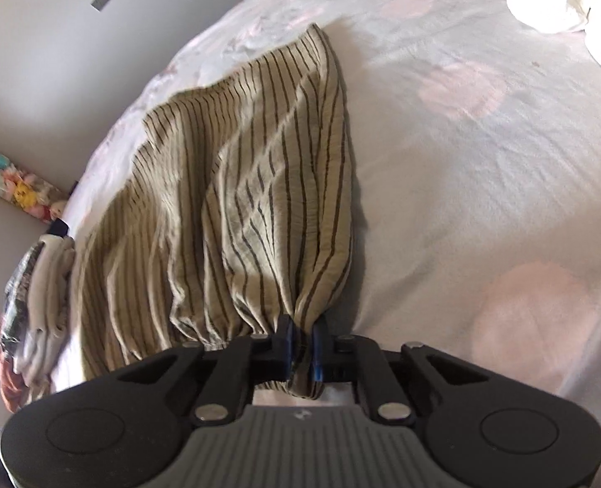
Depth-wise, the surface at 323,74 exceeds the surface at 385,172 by 0.04m.
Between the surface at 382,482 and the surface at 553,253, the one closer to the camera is the surface at 382,482.
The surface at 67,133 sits 1.48m from the camera.
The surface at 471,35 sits 0.20m from the camera.
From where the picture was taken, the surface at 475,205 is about 0.15m away.
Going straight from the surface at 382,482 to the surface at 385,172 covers 0.19m.
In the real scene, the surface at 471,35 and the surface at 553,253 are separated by 0.21m, point to point.
